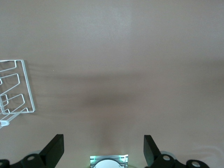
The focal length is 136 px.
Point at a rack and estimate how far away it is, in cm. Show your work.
Pixel: (15, 87)
Endpoints: (17, 59), (17, 115)
Apparent size = 115 − 59 = 56 px
True size ≈ 23.6 cm
Distance = focal length × true size / apparent size = 136 × 23.6 / 56 = 57.3 cm
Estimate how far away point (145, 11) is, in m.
0.510
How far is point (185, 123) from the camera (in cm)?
66.6
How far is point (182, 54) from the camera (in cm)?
56.4
